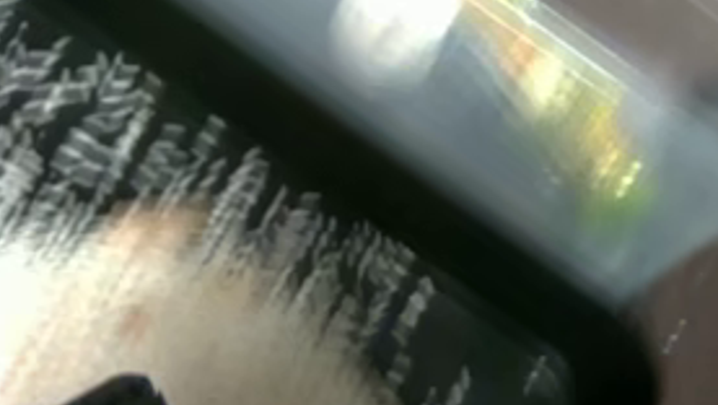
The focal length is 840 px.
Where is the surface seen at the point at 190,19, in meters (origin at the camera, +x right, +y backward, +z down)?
(-0.052, -0.280, -0.059)

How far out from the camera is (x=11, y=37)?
0.28m

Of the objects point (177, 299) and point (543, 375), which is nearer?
point (177, 299)

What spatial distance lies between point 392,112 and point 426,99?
1.3 centimetres

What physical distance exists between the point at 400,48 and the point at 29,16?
0.386 feet

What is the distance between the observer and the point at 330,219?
289mm

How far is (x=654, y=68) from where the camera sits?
36.9cm

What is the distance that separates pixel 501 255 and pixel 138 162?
4.65 inches

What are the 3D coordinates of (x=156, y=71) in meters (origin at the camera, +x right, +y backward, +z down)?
(-0.065, -0.292, -0.044)

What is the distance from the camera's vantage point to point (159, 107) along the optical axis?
0.949ft

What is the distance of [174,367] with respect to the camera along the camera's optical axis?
24.9 centimetres

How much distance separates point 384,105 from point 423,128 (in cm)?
1.5

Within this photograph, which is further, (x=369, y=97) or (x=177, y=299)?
(x=369, y=97)

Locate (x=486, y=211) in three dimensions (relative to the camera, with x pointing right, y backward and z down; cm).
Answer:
(4.3, -28.5, 0.3)

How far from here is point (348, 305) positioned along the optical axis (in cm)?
27.5

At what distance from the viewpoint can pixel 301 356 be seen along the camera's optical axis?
262mm

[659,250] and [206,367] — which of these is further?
[659,250]

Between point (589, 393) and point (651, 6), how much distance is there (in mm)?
170

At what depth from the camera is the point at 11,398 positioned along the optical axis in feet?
0.77

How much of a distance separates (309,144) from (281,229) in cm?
2.9

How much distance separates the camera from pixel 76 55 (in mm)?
289
